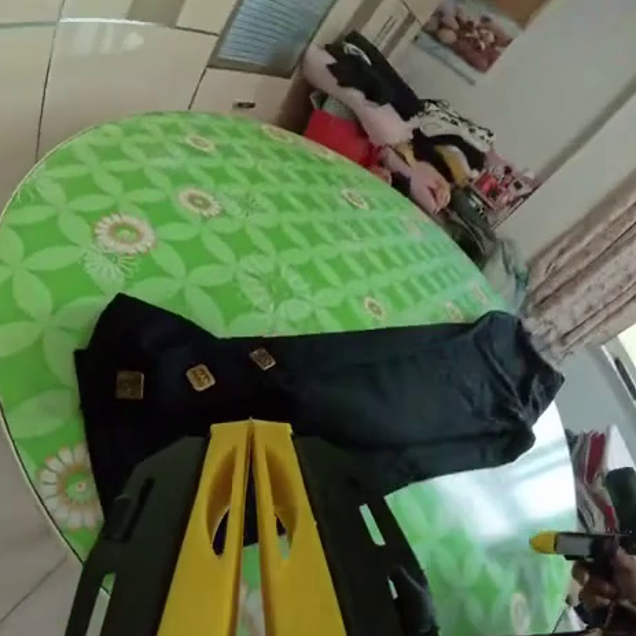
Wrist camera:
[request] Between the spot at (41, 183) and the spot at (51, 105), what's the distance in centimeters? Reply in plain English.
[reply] approx 34.1 cm
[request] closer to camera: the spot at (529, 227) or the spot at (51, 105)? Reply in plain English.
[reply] Looks like the spot at (51, 105).
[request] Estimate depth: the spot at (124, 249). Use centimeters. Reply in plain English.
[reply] 35.0 cm, roughly.
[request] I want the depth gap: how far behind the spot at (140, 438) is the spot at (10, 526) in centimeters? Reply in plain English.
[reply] 36.7 cm, approximately.
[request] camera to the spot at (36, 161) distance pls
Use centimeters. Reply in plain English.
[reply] The depth is 58.5 cm.
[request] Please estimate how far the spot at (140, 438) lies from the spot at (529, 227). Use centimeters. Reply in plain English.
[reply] approx 230.8 cm
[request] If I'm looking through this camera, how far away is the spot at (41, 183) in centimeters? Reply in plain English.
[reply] It's 35.1 cm away.
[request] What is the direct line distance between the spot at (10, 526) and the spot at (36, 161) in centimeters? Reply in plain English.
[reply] Best guess: 80.6 cm.
